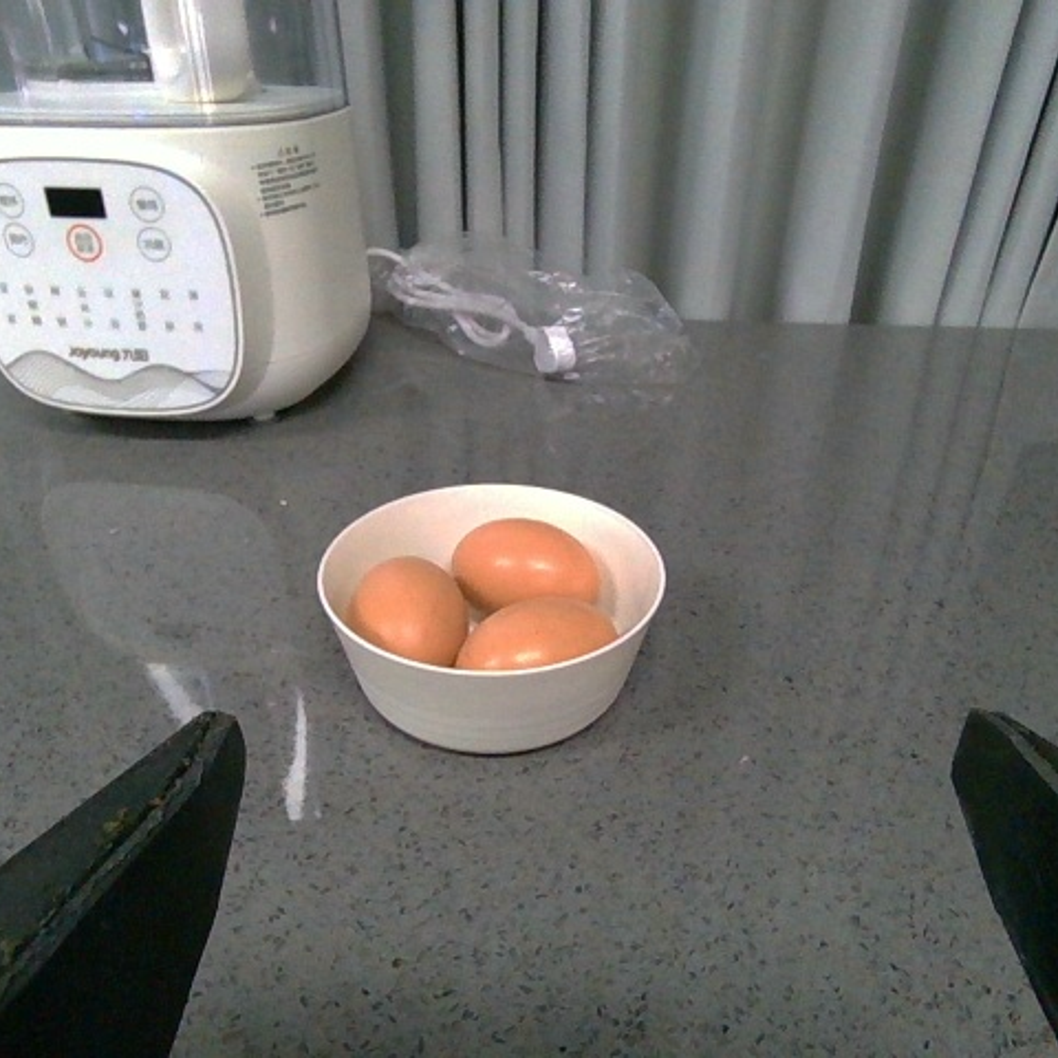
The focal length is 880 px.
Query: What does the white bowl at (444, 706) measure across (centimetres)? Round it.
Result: 11
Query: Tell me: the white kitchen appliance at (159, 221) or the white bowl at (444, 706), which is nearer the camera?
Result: white bowl
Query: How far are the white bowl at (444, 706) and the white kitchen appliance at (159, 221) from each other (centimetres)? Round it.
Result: 30
